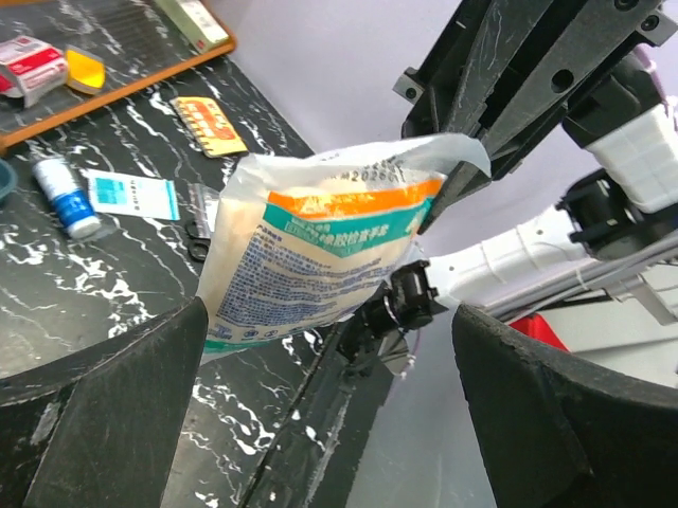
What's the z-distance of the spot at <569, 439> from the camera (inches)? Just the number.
2.9
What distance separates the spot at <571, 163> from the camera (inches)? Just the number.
27.9
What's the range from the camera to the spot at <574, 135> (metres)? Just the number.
0.314
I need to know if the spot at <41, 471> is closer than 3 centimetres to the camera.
No
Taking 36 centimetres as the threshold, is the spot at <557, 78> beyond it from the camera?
No
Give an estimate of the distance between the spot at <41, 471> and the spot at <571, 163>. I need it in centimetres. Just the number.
81.3
